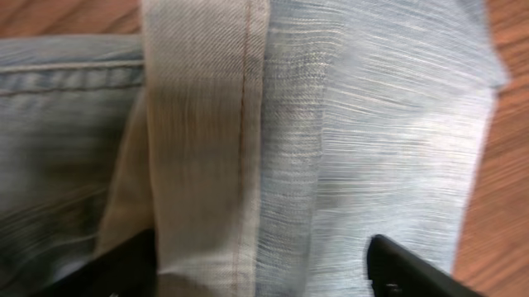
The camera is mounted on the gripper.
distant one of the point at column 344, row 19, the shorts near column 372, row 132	the shorts near column 372, row 132
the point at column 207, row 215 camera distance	10.2 cm
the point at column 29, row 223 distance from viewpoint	9.1 cm
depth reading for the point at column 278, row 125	9.9 cm
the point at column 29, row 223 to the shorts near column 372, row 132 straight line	13.1 cm
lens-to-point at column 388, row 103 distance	10.7 cm
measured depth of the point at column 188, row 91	9.0 cm
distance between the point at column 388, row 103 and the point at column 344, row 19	3.8 cm
